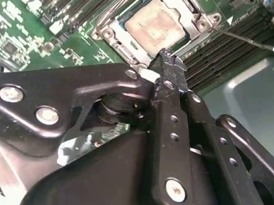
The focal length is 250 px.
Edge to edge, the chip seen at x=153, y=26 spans 4.2 cm.
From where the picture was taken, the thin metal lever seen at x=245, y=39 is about 22.5 cm away.
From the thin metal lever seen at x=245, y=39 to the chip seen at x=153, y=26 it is 8.4 cm.
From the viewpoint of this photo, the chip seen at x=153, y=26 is 21.8 cm away.
